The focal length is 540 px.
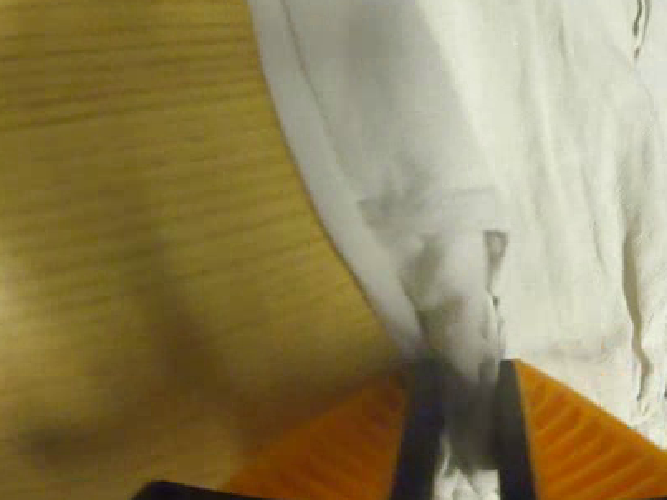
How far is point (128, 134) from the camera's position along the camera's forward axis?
95 millimetres

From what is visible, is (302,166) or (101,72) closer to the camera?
(101,72)

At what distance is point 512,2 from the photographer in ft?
0.447

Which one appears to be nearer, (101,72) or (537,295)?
(101,72)

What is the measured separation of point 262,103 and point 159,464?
0.095 meters

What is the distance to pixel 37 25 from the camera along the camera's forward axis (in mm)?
81

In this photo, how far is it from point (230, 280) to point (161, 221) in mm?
21

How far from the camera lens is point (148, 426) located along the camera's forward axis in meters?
0.106

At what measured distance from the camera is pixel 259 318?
0.118 m

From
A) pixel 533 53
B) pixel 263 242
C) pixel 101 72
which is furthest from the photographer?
pixel 533 53

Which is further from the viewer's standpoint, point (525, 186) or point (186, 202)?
point (525, 186)

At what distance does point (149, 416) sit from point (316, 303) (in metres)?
0.050

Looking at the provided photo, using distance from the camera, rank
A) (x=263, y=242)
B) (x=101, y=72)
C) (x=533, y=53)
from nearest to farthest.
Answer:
(x=101, y=72) → (x=263, y=242) → (x=533, y=53)

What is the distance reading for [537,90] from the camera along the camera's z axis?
0.482 feet

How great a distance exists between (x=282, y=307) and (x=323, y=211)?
0.027m

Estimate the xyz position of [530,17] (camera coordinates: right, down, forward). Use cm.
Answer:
(6.0, -8.1, 14.1)

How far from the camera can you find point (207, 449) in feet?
0.375

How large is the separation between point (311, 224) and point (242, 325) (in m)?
0.031

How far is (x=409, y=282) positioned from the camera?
133 mm

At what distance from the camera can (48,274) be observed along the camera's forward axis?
0.299 feet

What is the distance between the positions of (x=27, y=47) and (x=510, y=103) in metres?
0.127

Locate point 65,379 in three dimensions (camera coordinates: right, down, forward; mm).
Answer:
(-55, 32, 96)

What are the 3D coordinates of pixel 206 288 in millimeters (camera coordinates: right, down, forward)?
(-27, 10, 110)
